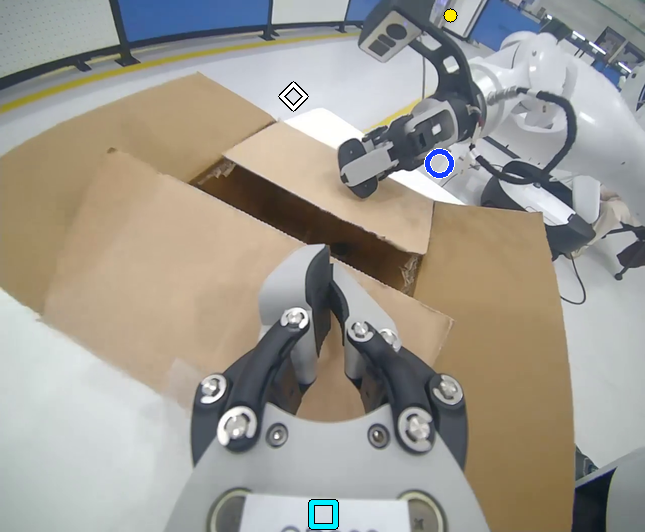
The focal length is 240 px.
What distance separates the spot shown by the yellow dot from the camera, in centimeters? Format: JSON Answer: {"value_cm": 394}
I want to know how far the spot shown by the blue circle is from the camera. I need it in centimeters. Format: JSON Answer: {"value_cm": 196}
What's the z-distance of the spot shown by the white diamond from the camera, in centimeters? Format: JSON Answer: {"value_cm": 194}
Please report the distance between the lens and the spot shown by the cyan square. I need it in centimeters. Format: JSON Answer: {"value_cm": 5}
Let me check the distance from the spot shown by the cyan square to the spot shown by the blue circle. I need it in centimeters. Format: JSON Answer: {"value_cm": 230}
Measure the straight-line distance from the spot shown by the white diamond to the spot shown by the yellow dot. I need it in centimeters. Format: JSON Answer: {"value_cm": 446}
